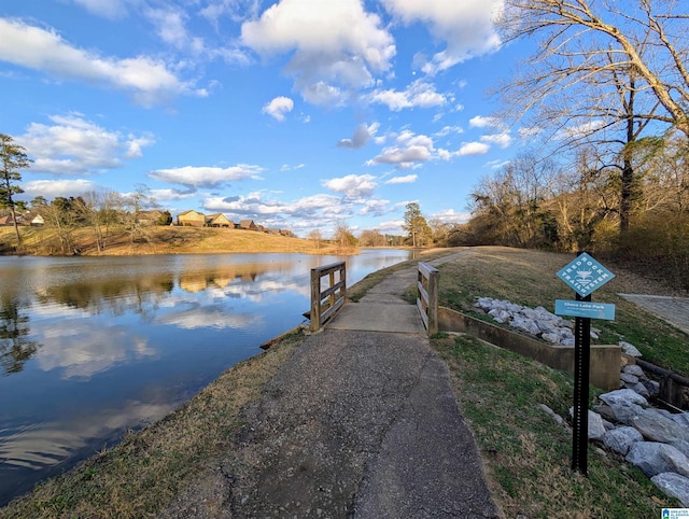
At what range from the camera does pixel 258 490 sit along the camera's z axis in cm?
245

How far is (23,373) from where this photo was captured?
624 centimetres

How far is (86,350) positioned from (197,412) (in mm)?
5891

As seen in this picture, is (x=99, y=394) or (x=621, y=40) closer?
(x=99, y=394)

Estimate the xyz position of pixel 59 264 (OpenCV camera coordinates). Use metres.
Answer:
(-24.88, 0.42, 27.38)

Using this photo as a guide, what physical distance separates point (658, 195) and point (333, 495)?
676 inches

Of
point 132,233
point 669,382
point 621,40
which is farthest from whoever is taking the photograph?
point 132,233

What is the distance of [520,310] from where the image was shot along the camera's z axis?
7762 millimetres

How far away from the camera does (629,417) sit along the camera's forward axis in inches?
144

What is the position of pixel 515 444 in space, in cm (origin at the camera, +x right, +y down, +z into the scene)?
(157, 170, 289)

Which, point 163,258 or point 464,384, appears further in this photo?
point 163,258

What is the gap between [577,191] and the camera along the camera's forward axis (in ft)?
62.2

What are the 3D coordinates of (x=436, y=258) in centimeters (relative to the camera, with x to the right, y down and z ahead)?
(593, -3, 2017)

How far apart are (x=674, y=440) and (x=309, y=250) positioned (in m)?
56.0

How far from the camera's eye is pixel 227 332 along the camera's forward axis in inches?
343

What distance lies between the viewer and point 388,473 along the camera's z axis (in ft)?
8.48

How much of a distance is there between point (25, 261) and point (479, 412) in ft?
139

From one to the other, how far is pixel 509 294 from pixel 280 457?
947 cm

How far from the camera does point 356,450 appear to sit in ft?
9.41

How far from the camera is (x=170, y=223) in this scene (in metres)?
66.1

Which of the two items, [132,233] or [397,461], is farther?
[132,233]

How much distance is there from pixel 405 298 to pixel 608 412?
5.17m

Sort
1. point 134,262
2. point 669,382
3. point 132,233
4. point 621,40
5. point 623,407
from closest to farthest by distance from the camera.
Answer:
point 623,407, point 669,382, point 621,40, point 134,262, point 132,233
